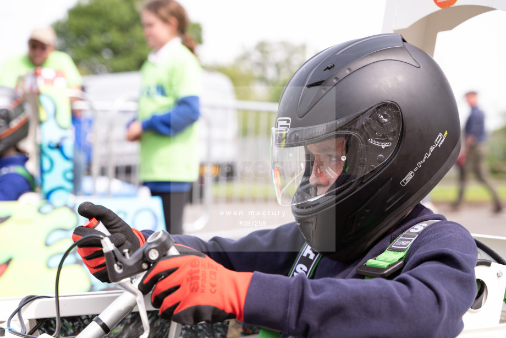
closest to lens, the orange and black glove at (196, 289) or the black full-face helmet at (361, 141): the orange and black glove
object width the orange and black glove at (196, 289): 10 cm
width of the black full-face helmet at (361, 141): 28 cm
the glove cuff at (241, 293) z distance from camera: 92 cm
